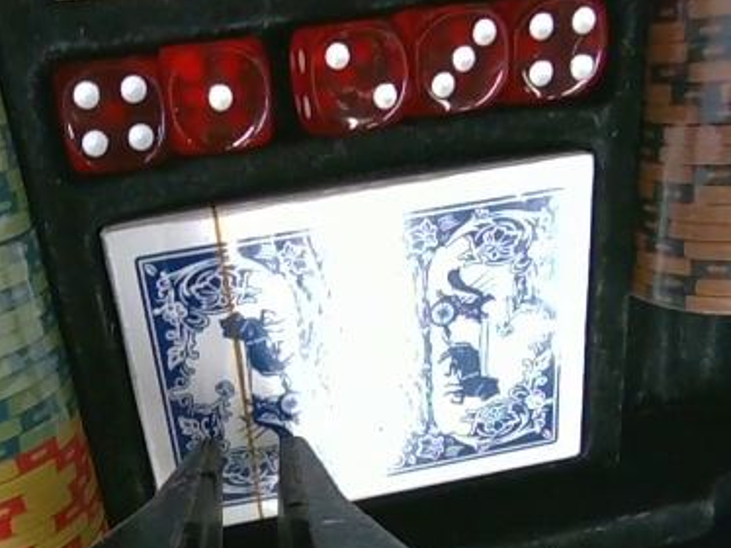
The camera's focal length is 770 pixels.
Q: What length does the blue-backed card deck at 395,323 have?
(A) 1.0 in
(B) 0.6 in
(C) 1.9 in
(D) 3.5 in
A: D
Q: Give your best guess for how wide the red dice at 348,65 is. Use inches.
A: 0.8 in.
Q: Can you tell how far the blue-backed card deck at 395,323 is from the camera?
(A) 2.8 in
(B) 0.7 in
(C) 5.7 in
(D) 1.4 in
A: C
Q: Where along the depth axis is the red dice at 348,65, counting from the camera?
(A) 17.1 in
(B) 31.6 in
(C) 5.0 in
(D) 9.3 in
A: C
